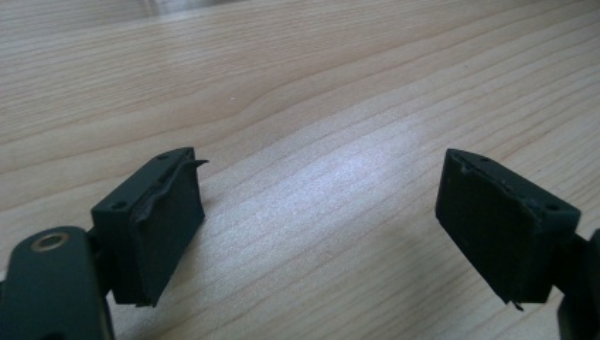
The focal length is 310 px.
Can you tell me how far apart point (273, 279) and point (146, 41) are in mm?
116

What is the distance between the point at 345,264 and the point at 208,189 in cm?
5.4

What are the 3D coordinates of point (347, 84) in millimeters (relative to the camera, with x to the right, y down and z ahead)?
(22, -39, 141)

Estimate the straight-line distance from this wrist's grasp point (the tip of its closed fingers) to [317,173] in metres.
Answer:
0.007

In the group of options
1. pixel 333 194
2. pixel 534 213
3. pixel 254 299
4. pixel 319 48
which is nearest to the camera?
pixel 534 213

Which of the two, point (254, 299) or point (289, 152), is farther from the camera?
point (289, 152)

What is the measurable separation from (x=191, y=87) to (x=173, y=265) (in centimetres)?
7.9

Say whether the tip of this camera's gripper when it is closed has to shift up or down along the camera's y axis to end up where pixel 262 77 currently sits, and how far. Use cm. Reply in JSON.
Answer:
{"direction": "up", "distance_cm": 4.3}

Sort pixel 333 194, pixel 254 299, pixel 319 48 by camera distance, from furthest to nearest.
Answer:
pixel 319 48 → pixel 333 194 → pixel 254 299

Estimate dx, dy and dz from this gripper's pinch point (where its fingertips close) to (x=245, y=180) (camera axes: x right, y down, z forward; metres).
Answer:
(-0.030, 0.002, 0.001)

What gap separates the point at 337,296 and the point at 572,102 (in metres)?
0.16

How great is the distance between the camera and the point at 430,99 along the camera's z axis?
5.68 inches

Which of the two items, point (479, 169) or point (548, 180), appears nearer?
point (479, 169)

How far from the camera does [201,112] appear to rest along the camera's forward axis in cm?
12.3

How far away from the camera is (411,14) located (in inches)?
6.81

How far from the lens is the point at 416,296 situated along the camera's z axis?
10.2 cm

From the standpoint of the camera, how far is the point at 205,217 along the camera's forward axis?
0.341 ft

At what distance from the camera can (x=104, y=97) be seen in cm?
11.9

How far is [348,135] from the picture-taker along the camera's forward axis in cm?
12.8

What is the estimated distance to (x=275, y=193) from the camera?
112 millimetres

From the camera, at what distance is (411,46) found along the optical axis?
0.526 feet

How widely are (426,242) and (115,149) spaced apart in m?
0.12

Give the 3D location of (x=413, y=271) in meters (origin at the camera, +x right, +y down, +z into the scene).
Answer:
(0.039, 0.035, 0.105)

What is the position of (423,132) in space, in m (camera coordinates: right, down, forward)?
(0.054, -0.017, 0.135)

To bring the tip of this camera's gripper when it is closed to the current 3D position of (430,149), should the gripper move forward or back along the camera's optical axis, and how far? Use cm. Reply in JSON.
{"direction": "forward", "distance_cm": 1.9}

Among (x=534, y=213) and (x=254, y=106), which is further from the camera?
(x=254, y=106)
